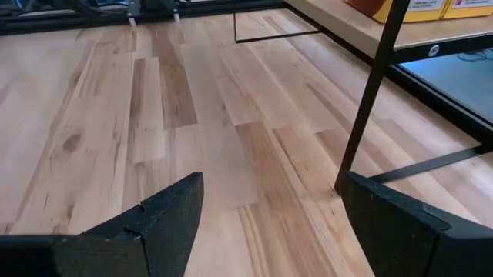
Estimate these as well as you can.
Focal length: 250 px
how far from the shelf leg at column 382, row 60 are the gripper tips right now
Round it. My estimate: 11 cm.
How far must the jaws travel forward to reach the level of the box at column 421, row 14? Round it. Approximately 10 cm.
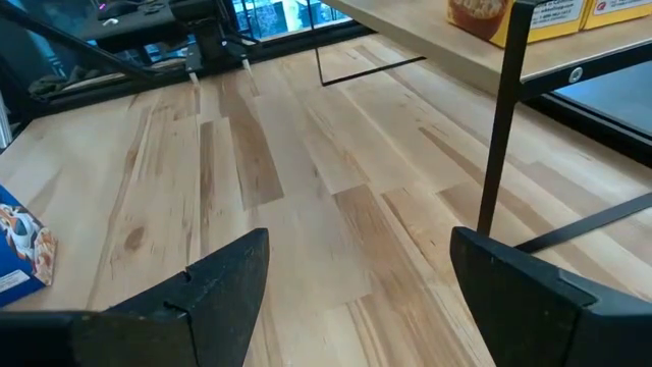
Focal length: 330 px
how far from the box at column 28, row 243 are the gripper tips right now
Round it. My estimate: 34 cm.
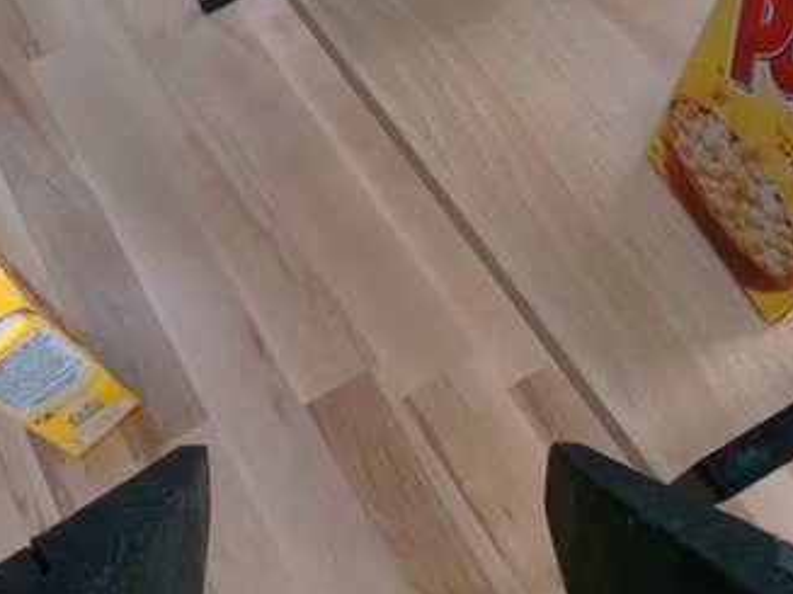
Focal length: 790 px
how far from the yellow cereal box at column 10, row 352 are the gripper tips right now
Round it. My estimate: 23 cm.
